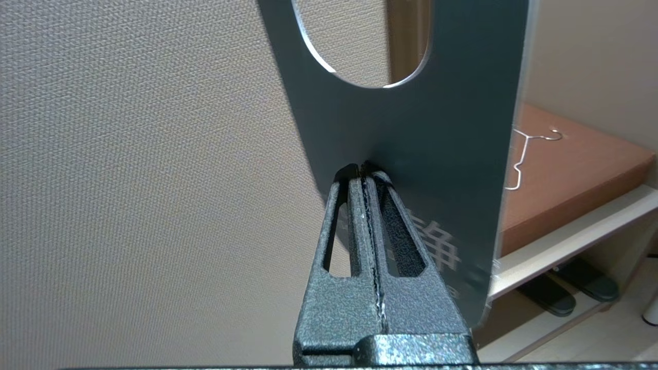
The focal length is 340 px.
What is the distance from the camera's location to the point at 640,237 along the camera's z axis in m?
0.862

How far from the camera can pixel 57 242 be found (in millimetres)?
169

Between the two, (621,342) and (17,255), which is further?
(621,342)

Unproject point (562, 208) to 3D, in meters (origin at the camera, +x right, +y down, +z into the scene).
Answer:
(0.480, 0.039, 0.694)

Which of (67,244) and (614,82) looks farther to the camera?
(614,82)

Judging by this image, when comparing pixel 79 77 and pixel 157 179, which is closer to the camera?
pixel 79 77

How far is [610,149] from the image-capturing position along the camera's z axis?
30.85 inches

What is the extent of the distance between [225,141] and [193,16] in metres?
0.059

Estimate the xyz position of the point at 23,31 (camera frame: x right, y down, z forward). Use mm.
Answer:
(-113, -59, 124)

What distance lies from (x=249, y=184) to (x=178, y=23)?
87 mm

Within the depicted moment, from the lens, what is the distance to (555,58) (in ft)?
2.864

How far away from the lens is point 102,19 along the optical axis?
13.0 cm

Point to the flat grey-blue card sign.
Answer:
(442, 154)

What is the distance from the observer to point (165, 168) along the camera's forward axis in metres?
0.170

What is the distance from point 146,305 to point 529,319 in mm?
1071

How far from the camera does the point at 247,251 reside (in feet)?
0.724

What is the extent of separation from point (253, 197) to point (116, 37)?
101mm

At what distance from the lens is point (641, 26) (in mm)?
685
